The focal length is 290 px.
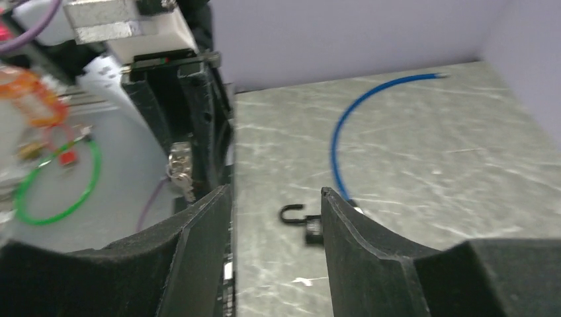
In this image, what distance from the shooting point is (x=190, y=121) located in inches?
10.05

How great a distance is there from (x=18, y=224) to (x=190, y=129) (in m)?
0.645

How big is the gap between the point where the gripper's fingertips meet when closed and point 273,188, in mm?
476

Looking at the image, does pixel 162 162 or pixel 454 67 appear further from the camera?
pixel 454 67

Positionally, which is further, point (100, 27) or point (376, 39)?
point (376, 39)

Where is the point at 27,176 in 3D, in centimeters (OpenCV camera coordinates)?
(-62.4, 4.5, 68.6)

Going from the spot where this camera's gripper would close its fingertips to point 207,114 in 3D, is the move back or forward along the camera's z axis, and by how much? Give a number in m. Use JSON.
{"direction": "forward", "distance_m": 0.095}

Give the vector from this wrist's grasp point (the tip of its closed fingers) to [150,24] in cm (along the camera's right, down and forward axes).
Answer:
(-8.3, -10.6, 3.8)

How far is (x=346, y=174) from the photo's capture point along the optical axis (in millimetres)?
627

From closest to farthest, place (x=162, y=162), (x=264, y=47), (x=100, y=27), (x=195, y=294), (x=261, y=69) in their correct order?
(x=195, y=294) → (x=100, y=27) → (x=162, y=162) → (x=264, y=47) → (x=261, y=69)

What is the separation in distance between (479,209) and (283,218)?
386 mm

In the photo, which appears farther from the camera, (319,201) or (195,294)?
(319,201)

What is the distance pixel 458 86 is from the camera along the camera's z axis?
0.746 metres

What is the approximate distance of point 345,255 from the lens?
0.269 feet

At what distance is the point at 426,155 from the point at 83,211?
0.767m

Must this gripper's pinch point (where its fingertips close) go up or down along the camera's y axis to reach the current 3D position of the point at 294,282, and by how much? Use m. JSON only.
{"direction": "down", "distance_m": 0.205}

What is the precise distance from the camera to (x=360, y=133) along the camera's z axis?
0.686 meters

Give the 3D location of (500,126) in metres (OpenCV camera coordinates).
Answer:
(0.502, -0.072, 0.664)

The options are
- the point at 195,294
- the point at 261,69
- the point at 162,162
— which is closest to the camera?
the point at 195,294

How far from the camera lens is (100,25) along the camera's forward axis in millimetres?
172

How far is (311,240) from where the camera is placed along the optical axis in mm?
536

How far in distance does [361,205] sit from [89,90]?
21.36 inches

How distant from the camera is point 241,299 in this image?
50.4 cm

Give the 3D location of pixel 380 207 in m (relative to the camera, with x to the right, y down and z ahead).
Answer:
(0.190, 0.102, 0.577)

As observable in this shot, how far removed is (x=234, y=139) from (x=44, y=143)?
1.650 ft

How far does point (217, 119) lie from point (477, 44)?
0.840 metres

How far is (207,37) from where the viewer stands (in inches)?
11.19
